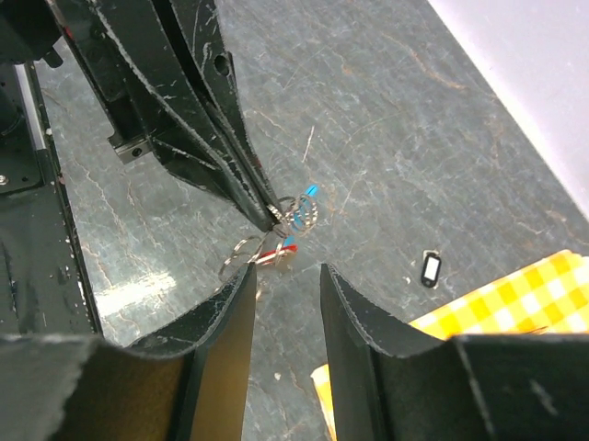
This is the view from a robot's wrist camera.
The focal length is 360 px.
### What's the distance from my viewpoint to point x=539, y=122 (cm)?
62.0 centimeters.

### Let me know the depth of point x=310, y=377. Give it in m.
0.389 meters.

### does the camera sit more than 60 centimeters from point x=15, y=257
No.

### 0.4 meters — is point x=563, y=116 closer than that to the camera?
No.

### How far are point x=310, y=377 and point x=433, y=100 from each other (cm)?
48.1 centimeters.

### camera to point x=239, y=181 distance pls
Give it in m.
0.174 meters.

